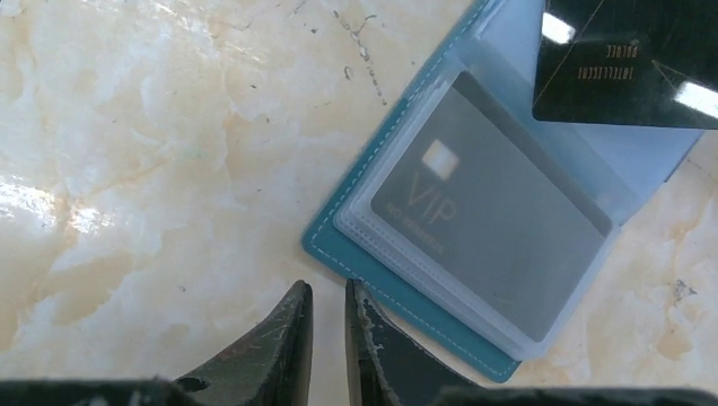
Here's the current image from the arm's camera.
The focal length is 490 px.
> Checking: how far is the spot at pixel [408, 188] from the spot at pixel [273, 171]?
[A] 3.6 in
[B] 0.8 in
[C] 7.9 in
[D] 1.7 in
D
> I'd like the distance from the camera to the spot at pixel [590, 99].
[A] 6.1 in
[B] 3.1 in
A
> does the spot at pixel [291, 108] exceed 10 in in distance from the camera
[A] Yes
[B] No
B
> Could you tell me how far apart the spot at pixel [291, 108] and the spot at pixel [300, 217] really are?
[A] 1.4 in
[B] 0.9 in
A
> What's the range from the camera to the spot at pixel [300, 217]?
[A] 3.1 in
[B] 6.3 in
B
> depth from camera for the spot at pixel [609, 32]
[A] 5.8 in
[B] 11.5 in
A
